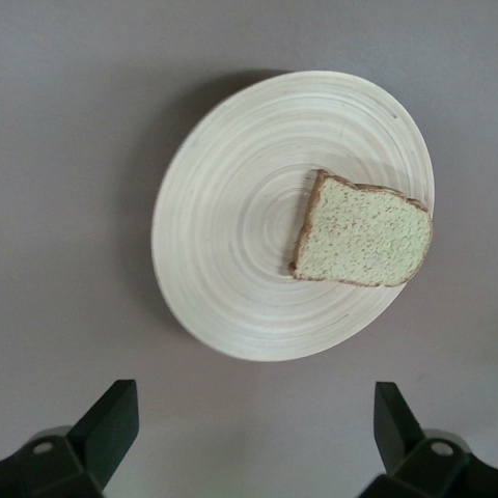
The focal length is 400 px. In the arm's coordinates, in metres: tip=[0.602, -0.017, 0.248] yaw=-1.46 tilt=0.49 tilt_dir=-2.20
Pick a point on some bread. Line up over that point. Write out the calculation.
Bread: at (364, 236)
Where the gripper would land: (175, 231)
Offset right in the picture: about 0.193 m
Offset up in the picture: about -0.034 m
Picture right, in the arm's axes = (cos(yaw), sin(yaw)) = (cos(-1.46), sin(-1.46)) = (0.111, -0.994)
Picture up, in the arm's axes = (-sin(yaw), cos(yaw)) = (0.994, 0.111)
Move = offset right * picture right + offset up * picture up = 0.193 * (0.111, -0.994) + (-0.034) * (0.994, 0.111) = (-0.012, -0.196) m
Target = tip + move = (0.602, -0.017) + (-0.012, -0.196) = (0.590, -0.213) m
Distance to move = sqrt((-0.012)^2 + (-0.196)^2) = 0.196 m
Lined up already (within 0.02 m)? 0.196 >= 0.02, so no
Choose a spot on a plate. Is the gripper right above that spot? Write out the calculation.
Plate: at (238, 182)
Where the gripper would land: (175, 231)
Offset right in the picture: about 0.064 m
Offset up in the picture: about 0.034 m
Picture right, in the arm's axes = (cos(yaw), sin(yaw)) = (cos(-1.46), sin(-1.46)) = (0.111, -0.994)
Picture up, in the arm's axes = (-sin(yaw), cos(yaw)) = (0.994, 0.111)
Move = offset right * picture right + offset up * picture up = 0.064 * (0.111, -0.994) + 0.034 * (0.994, 0.111) = (0.041, -0.060) m
Target = tip + move = (0.602, -0.017) + (0.041, -0.060) = (0.643, -0.077) m
Distance to move = sqrt(0.041^2 + (-0.060)^2) = 0.073 m
Lined up (within 0.02 m)? 0.073 >= 0.02, so no
